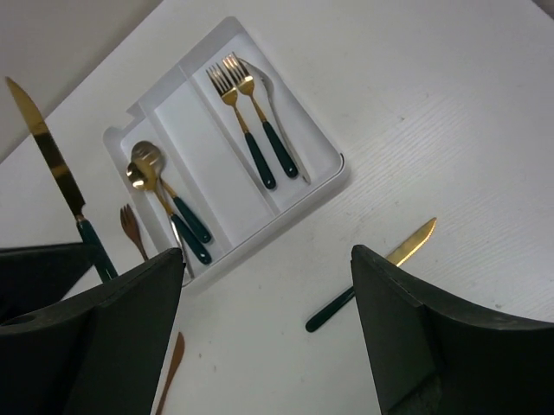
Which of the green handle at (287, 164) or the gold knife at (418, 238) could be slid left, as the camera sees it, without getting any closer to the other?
the green handle
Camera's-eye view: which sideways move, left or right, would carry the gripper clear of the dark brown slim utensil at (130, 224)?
right
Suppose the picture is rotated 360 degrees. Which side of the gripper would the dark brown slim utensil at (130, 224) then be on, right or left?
left
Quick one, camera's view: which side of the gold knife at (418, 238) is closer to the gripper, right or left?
left
